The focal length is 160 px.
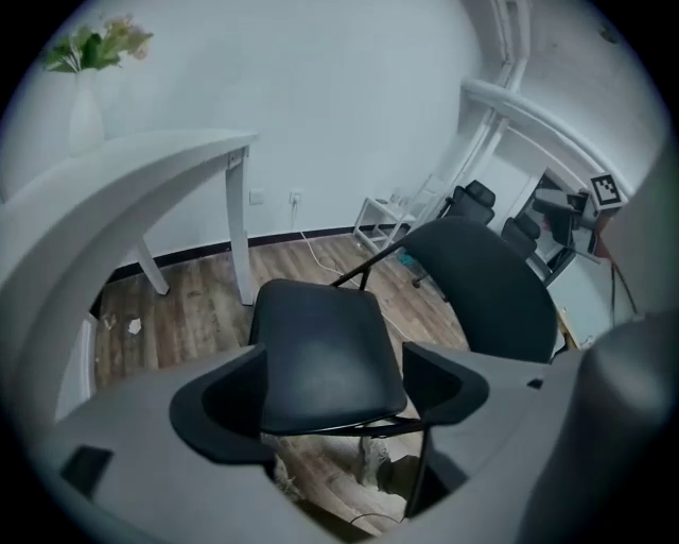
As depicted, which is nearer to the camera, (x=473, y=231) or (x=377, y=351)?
(x=473, y=231)

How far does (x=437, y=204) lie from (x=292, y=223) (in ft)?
5.816

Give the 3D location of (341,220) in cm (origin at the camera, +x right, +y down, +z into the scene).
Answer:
(2.0, -45.9, 144.2)

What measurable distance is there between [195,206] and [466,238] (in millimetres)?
1131

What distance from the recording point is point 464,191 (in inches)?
53.85

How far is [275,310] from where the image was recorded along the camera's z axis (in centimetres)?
38.9

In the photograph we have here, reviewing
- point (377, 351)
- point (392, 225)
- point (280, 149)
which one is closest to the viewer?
point (377, 351)

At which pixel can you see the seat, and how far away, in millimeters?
[324,351], 360 millimeters

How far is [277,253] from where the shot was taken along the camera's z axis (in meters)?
1.109

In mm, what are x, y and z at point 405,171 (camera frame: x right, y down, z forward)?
(694, -1023, 1440)

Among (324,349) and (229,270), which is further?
(229,270)

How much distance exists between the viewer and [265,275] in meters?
0.944

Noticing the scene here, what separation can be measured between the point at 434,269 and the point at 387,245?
108.0 centimetres

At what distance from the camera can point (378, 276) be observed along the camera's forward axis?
131.3 centimetres

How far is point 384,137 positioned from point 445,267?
47.94 inches

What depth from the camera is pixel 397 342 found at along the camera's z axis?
0.924 metres

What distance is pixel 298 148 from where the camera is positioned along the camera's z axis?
0.764 m

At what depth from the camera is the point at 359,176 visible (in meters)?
1.177
